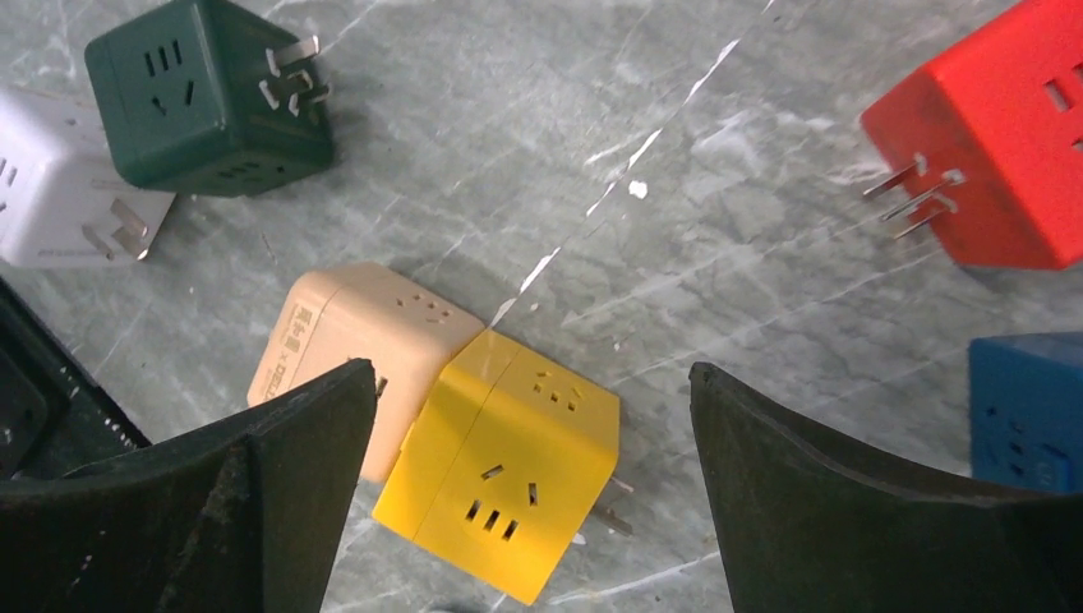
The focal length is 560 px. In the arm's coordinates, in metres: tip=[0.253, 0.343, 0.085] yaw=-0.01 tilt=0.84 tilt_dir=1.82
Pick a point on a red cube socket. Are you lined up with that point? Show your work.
Red cube socket: at (976, 127)
Spot straight below the gripper: (588, 340)
Error right in the picture ~ 0.105 m
Error up in the picture ~ 0.062 m
Picture right, in the arm's axes = (cos(yaw), sin(yaw)) = (cos(-0.01), sin(-0.01)) = (1.000, -0.010)
Picture up, in the arm's axes = (-sin(yaw), cos(yaw)) = (0.010, 1.000)
Move = error right * picture right + error up * picture up = 0.105 * (1.000, -0.010) + 0.062 * (0.010, 1.000) = (0.106, 0.061) m
Target = tip + move = (0.253, 0.343) + (0.106, 0.061) = (0.359, 0.404) m
Distance to move = sqrt(0.106**2 + 0.061**2) = 0.122 m
Lined up (within 0.02 m)? 0.122 >= 0.02, so no
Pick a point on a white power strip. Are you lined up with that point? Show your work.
White power strip: at (81, 220)
Spot straight below the gripper: (588, 340)
Error right in the picture ~ -0.205 m
Error up in the picture ~ 0.048 m
Picture right, in the arm's axes = (cos(yaw), sin(yaw)) = (cos(-0.01), sin(-0.01)) = (1.000, -0.010)
Picture up, in the arm's axes = (-sin(yaw), cos(yaw)) = (0.010, 1.000)
Move = error right * picture right + error up * picture up = -0.205 * (1.000, -0.010) + 0.048 * (0.010, 1.000) = (-0.205, 0.050) m
Target = tip + move = (0.253, 0.343) + (-0.205, 0.050) = (0.048, 0.393) m
Distance to move = sqrt((-0.205)**2 + 0.050**2) = 0.211 m
Lined up (within 0.02 m)? 0.211 >= 0.02, so no
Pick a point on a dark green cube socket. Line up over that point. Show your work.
Dark green cube socket: at (212, 92)
Spot straight below the gripper: (588, 340)
Error right in the picture ~ -0.117 m
Error up in the picture ~ 0.088 m
Picture right, in the arm's axes = (cos(yaw), sin(yaw)) = (cos(-0.01), sin(-0.01)) = (1.000, -0.010)
Picture up, in the arm's axes = (-sin(yaw), cos(yaw)) = (0.010, 1.000)
Move = error right * picture right + error up * picture up = -0.117 * (1.000, -0.010) + 0.088 * (0.010, 1.000) = (-0.116, 0.089) m
Target = tip + move = (0.253, 0.343) + (-0.116, 0.089) = (0.137, 0.432) m
Distance to move = sqrt((-0.116)**2 + 0.089**2) = 0.146 m
Lined up already (within 0.02 m)? 0.146 >= 0.02, so no
